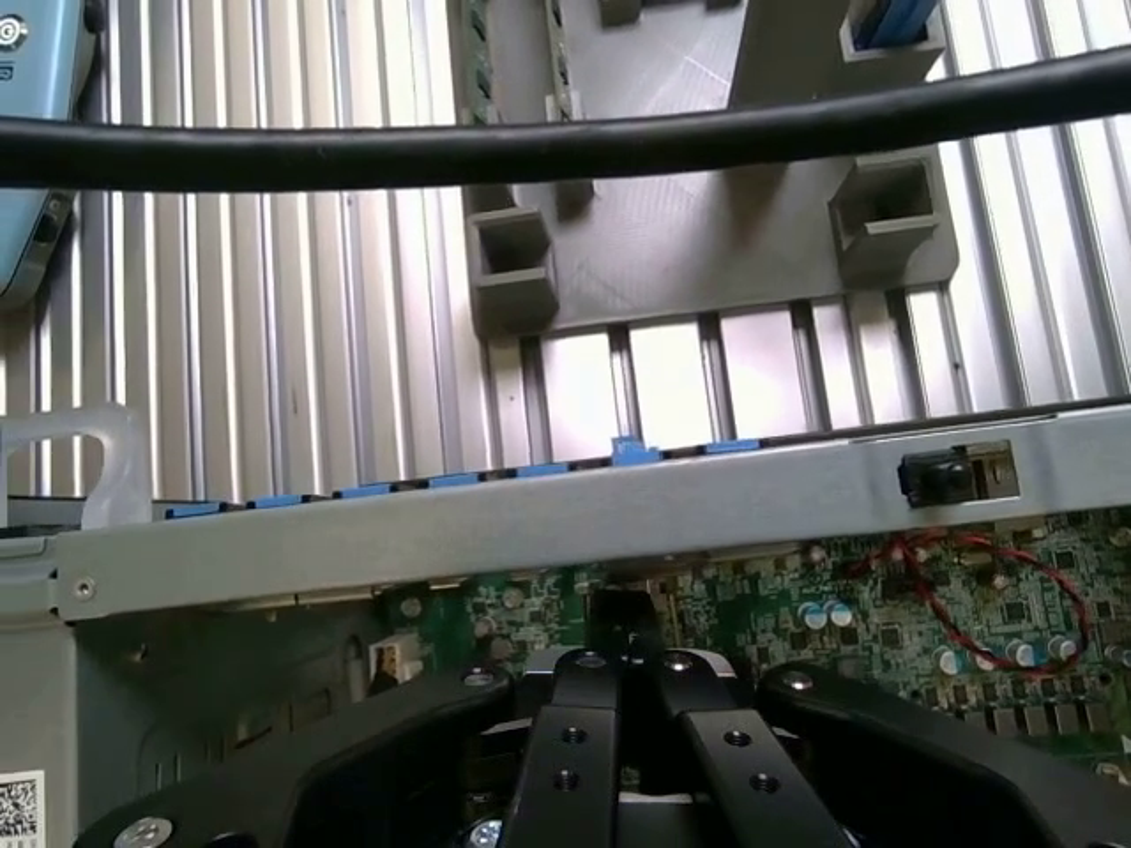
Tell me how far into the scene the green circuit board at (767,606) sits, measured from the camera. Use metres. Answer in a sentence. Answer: From where the picture was taken, the green circuit board at (767,606) is about 0.266 m away.
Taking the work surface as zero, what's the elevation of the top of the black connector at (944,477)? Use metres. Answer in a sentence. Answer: Measured up from the work surface, the highest point of the black connector at (944,477) is at 0.173 m.
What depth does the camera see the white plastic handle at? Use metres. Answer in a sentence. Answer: The photo places the white plastic handle at a depth of 0.165 m.
